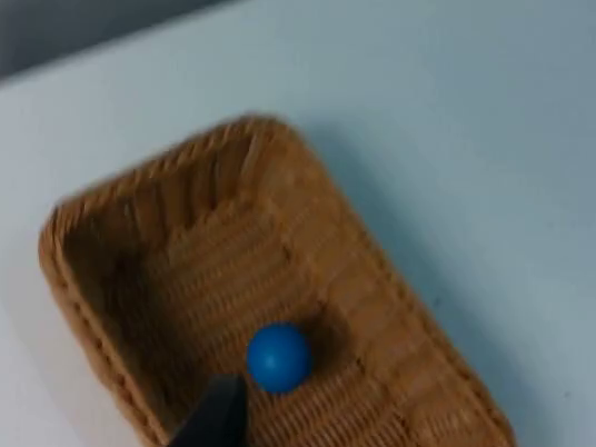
Please tell me the depth of the surface at column 87, row 325 as seen from the camera. (in centimetres) Round it. Spell it out. Answer: Forty-one centimetres
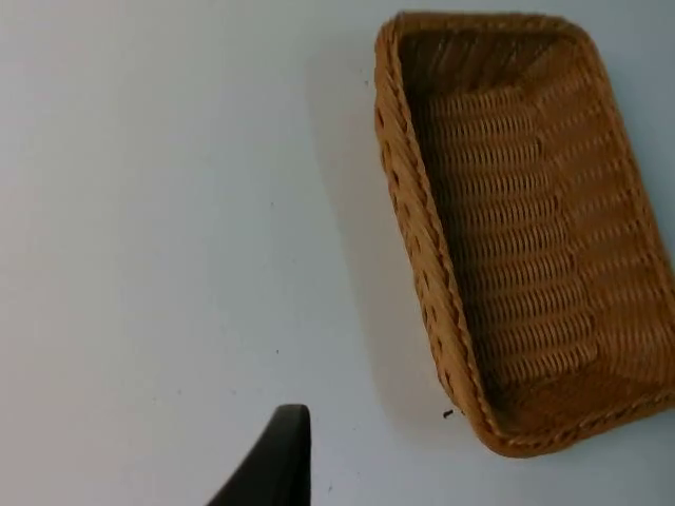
Please tell me the depth of the surface at column 50, row 104 as seen from the camera. (in centimetres) Round it. Spell it out. Answer: Thirty-nine centimetres
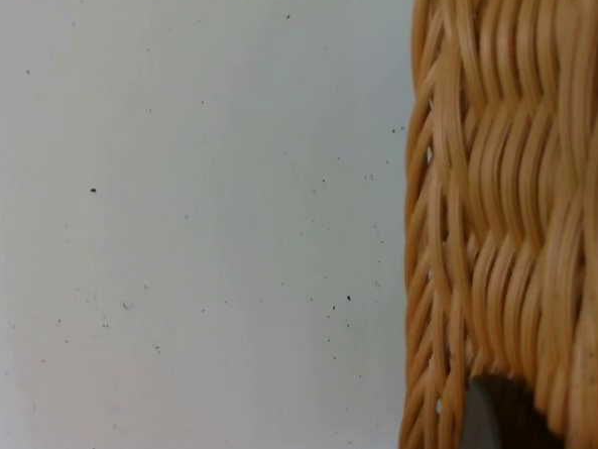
Please tell me the depth of the surface at column 380, row 442 as seen from the camera. (in centimetres) Round it. Spell it out. Answer: Twenty-eight centimetres
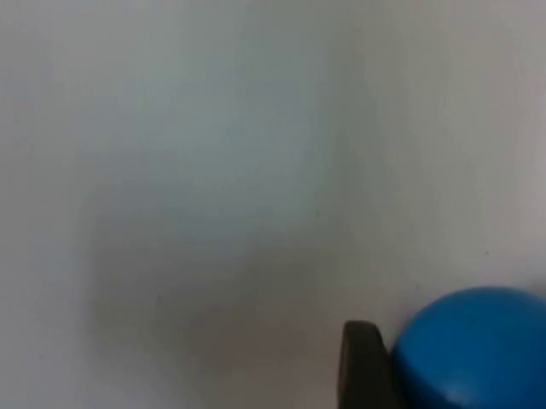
Please tell me the depth of the surface at column 446, row 371 as seen from the camera. (in centimetres) Round it. Spell it out. Answer: Ten centimetres
